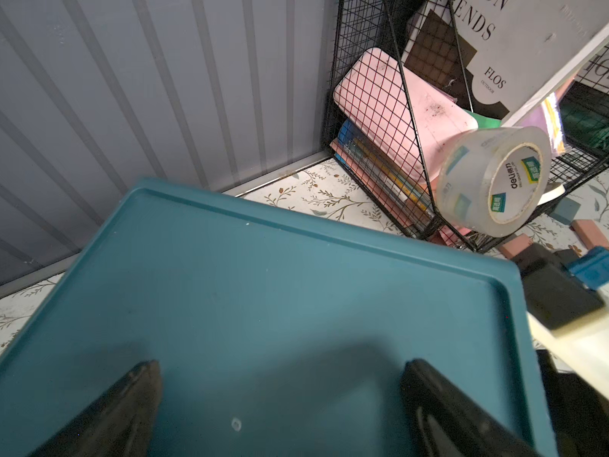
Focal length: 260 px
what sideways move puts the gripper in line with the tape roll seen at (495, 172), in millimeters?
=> 214 millimeters to the right
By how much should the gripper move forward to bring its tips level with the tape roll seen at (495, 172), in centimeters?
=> roughly 18.4 centimeters
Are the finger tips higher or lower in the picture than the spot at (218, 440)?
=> higher
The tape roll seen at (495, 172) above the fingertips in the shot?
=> yes
